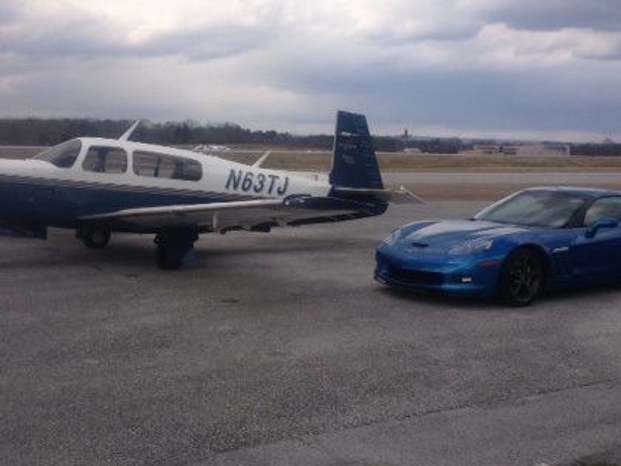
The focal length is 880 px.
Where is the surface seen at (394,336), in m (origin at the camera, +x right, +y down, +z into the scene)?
(0.76, 0.94, 8.06)

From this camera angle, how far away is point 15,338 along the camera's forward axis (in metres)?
7.68

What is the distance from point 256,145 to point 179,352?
55.5m

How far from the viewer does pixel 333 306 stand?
9.42m

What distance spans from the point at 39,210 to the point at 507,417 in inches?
339

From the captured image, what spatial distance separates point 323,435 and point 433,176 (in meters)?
40.0

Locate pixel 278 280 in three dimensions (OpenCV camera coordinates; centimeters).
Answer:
(-41, 60, 1131)

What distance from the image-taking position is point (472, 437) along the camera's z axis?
5.40m

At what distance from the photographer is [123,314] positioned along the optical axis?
8896mm

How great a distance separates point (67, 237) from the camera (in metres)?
15.8

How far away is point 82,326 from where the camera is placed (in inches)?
325

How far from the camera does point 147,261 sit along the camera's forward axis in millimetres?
13078

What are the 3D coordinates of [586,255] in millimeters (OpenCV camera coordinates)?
(3128, 249, 10062)

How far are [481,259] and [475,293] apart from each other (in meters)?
0.36

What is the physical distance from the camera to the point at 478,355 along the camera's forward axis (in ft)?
24.4

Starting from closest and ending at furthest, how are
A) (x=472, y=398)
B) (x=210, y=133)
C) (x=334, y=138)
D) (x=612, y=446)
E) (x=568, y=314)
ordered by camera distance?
(x=612, y=446)
(x=472, y=398)
(x=568, y=314)
(x=334, y=138)
(x=210, y=133)

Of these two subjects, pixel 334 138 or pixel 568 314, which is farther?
pixel 334 138

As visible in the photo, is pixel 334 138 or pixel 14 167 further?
pixel 334 138

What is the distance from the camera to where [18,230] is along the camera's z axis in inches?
497

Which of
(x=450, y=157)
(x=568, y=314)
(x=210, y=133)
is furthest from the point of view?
(x=450, y=157)

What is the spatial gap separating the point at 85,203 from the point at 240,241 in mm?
3634

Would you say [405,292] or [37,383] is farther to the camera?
[405,292]

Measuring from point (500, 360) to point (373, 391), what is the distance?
59.0 inches
